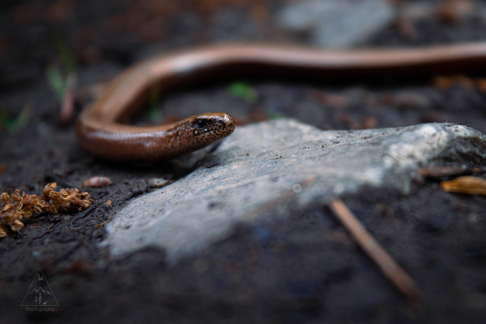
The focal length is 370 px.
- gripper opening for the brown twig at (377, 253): 0.4 cm
